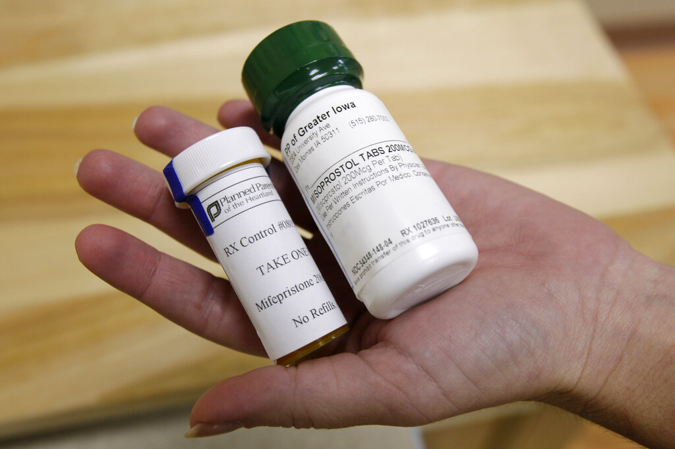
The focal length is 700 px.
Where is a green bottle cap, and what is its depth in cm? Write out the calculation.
Pixel: (296, 69)
Edge pixels: (250, 97), (341, 42)
Span in pixels = √((341 - 250)² + (97 - 42)²) = 106 px
Actual span ≈ 3.1 cm
Distance from the camera = focal length · actual span / span in pixels = 700 · 3.1 / 106 = 20.5 cm
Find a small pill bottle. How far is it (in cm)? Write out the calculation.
Pixel: (357, 171)
Edge pixels: (272, 33), (432, 297)
Span in pixels = √((432 - 272)² + (297 - 33)²) = 309 px
Actual span ≈ 8.6 cm
Distance from the camera = focal length · actual span / span in pixels = 700 · 8.6 / 309 = 19.5 cm
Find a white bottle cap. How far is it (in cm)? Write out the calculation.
Pixel: (212, 159)
Edge pixels: (167, 180), (258, 137)
Span in pixels = √((258 - 167)² + (180 - 137)²) = 101 px
Actual span ≈ 2.8 cm
Distance from the camera = focal length · actual span / span in pixels = 700 · 2.8 / 101 = 19.4 cm
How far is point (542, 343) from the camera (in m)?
0.192
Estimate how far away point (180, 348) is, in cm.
24.3
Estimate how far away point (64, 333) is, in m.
0.238
